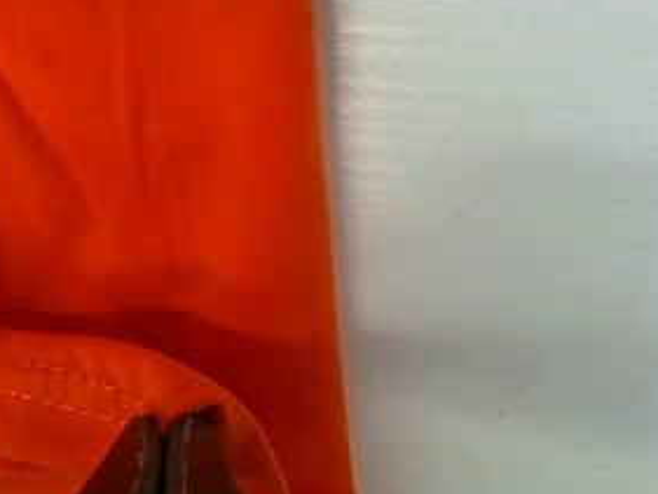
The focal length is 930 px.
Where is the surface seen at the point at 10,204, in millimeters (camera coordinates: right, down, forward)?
(-60, -8, 169)

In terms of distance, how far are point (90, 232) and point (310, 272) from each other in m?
0.042

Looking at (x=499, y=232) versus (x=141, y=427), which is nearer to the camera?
(x=141, y=427)

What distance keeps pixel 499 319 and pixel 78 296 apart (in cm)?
7.8

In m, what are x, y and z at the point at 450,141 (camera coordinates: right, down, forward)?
(0.019, -0.017, 0.158)

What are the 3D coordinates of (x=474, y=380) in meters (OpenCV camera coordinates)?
(0.026, 0.024, 0.170)

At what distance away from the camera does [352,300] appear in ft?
0.558

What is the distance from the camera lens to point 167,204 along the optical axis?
16.4cm

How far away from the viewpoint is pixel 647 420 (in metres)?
0.166

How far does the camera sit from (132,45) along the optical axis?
158mm

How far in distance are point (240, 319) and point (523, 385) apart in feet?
0.169

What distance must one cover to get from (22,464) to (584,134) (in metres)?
0.117

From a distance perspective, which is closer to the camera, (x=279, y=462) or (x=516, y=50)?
(x=516, y=50)

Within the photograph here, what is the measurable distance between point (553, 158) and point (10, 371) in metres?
0.103

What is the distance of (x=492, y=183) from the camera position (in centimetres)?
15.8

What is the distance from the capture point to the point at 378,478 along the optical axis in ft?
0.593

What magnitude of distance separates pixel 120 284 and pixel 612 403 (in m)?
0.090

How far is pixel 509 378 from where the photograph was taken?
16.8 centimetres

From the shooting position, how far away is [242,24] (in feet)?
0.501

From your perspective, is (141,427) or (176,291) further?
(176,291)

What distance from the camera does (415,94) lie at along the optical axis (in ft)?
0.513
